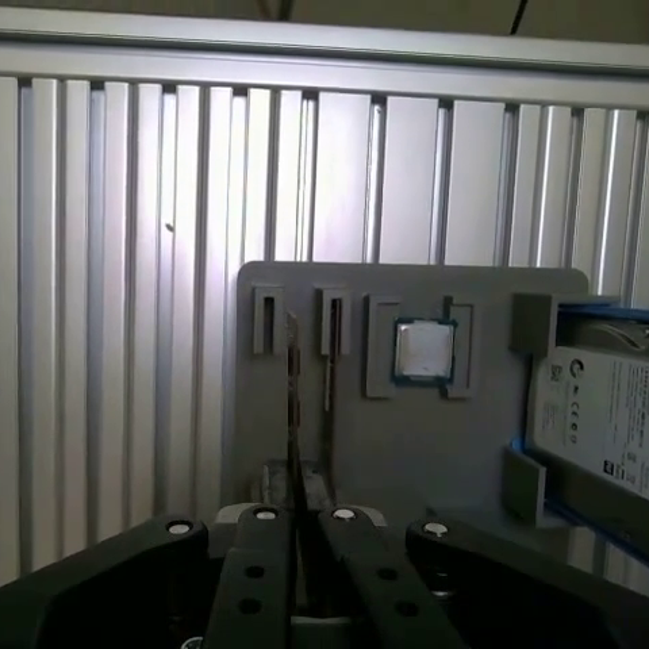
- how wide the square silver processor is (centimetres)?
- 3 cm
- Please report the distance between the lens and the square silver processor.
a: 45 cm
b: 29 cm
c: 68 cm
d: 19 cm
- b
